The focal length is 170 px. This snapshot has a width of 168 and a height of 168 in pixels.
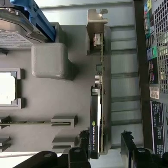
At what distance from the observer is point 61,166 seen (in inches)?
3.84

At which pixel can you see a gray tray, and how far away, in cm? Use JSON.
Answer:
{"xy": [40, 93], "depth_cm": 28.7}

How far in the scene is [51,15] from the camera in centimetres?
29.3

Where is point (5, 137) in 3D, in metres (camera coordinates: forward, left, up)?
(0.289, 0.129, -0.088)

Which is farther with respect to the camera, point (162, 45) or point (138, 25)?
point (138, 25)

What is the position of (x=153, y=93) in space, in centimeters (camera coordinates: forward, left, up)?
(24.9, -10.5, -1.4)

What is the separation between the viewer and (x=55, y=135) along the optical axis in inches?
11.22

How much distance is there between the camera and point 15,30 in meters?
0.179

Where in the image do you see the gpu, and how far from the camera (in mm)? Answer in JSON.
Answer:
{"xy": [95, 124], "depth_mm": 208}

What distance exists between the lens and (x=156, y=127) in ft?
0.871

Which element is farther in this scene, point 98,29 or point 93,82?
point 93,82

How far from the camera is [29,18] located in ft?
0.513

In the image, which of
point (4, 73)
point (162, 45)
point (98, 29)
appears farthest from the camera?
point (4, 73)

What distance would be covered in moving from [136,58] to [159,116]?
102 mm

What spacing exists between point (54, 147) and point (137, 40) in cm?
21.1

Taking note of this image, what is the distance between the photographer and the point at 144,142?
0.881 feet

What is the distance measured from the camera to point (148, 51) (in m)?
0.260

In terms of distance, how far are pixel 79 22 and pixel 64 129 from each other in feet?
0.594

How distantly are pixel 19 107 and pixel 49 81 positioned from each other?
6.2 cm
